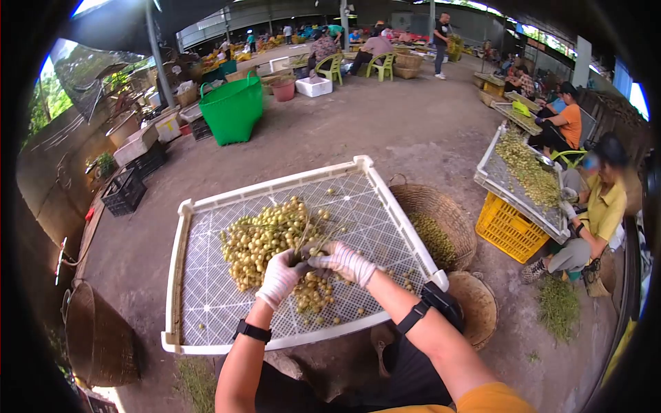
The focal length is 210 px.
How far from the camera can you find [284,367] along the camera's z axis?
22.53 inches

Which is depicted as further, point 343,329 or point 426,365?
point 343,329

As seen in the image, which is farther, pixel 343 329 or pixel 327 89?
pixel 327 89

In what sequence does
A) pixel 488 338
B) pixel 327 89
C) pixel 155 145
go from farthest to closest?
pixel 327 89 → pixel 155 145 → pixel 488 338

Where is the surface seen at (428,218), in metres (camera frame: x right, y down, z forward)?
(0.471, 0.080, 1.004)

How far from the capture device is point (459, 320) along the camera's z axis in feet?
1.03

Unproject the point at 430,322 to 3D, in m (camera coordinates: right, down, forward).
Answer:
(0.159, 0.201, 0.291)

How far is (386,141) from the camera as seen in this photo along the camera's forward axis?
59.91 inches

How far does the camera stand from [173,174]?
144.9 centimetres

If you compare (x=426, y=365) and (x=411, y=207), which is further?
(x=411, y=207)

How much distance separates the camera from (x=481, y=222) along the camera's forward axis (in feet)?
3.05

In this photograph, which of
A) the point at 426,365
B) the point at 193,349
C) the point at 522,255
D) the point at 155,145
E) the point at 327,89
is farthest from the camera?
the point at 327,89

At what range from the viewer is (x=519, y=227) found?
734 mm

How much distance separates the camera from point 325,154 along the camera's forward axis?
1.48 meters

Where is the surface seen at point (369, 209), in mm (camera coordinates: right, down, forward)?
(113, 20, 714)

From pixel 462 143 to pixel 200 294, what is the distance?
2.01 metres

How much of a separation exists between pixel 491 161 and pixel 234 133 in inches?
70.76

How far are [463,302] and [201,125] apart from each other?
2.43 meters

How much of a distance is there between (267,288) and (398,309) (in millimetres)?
237

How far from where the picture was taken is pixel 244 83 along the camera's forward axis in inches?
55.45

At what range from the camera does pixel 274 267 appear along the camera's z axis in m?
0.37

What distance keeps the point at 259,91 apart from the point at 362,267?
171.1cm

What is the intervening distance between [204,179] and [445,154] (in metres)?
1.83
